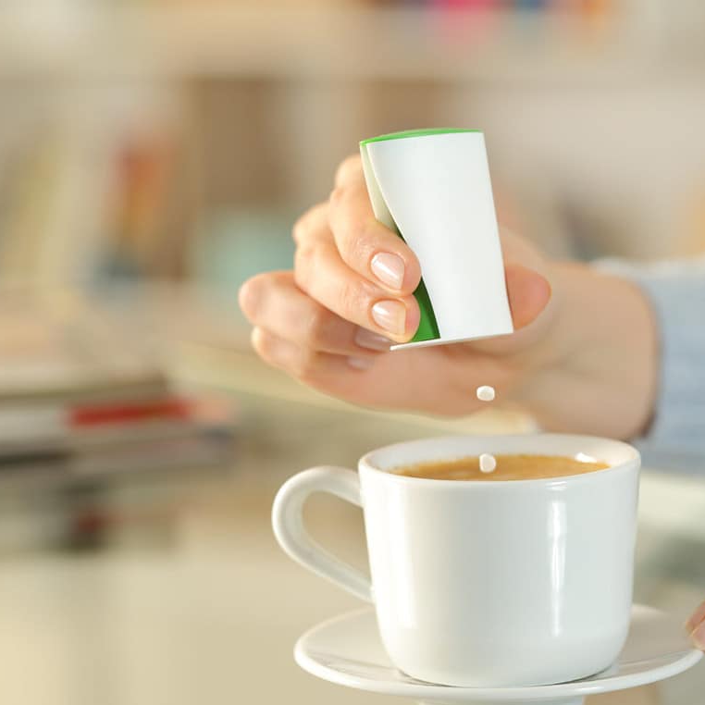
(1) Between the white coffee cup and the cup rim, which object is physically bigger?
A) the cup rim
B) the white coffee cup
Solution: B
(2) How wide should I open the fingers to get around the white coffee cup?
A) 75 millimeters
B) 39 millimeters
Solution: A
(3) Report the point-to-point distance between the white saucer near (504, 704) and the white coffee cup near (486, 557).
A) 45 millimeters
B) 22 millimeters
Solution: A
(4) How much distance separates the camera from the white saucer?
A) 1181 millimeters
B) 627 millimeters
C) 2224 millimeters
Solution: B
